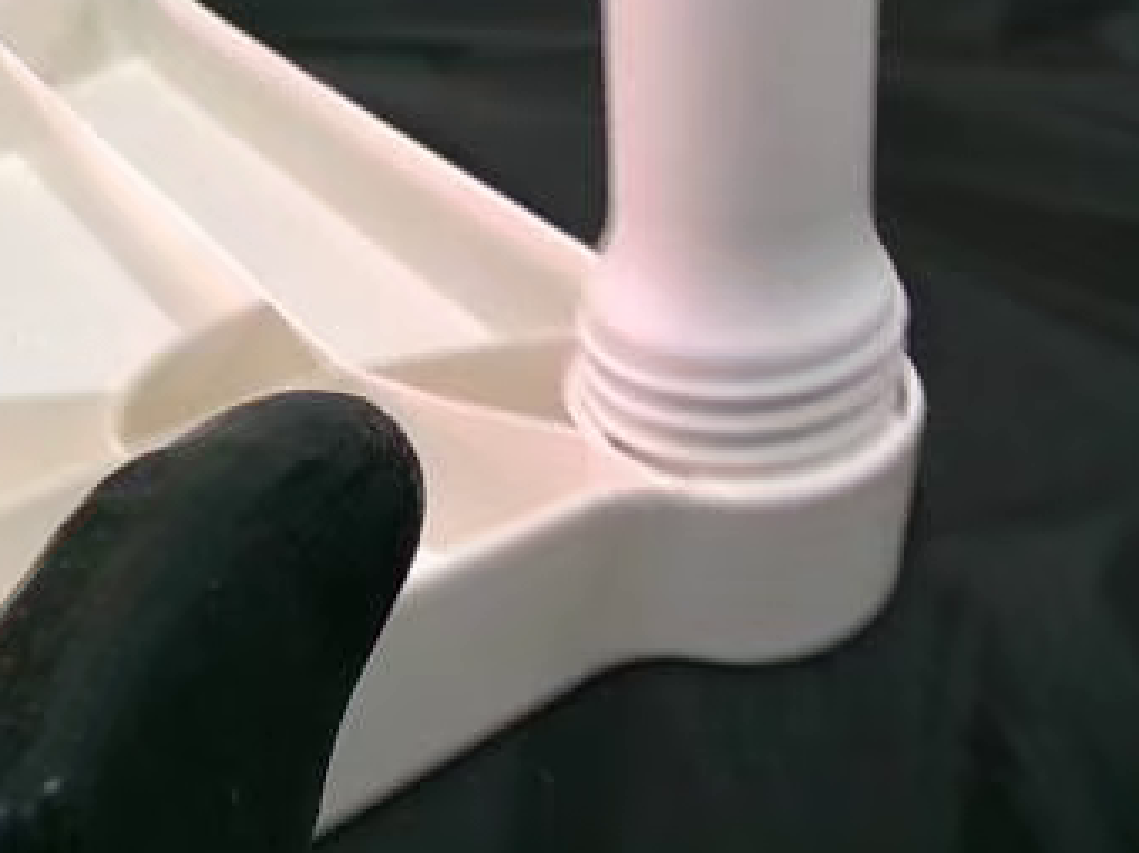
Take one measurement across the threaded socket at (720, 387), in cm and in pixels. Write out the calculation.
Real size ≈ 5.0 cm
Endpoints: (573, 402), (901, 370)
Size in the image = √((901 − 573)² + (402 − 370)²) = 330 px
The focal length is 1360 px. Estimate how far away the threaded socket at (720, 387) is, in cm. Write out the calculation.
Distance = focal length × real size / size in the image = 1360 × 5.0 / 330 = 20.6 cm
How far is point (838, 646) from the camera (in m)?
0.21
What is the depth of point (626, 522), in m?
0.20
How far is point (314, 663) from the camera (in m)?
0.08
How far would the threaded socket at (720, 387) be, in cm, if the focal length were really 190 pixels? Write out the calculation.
Distance = focal length × real size / size in the image = 190 × 5.0 / 330 = 2.9 cm
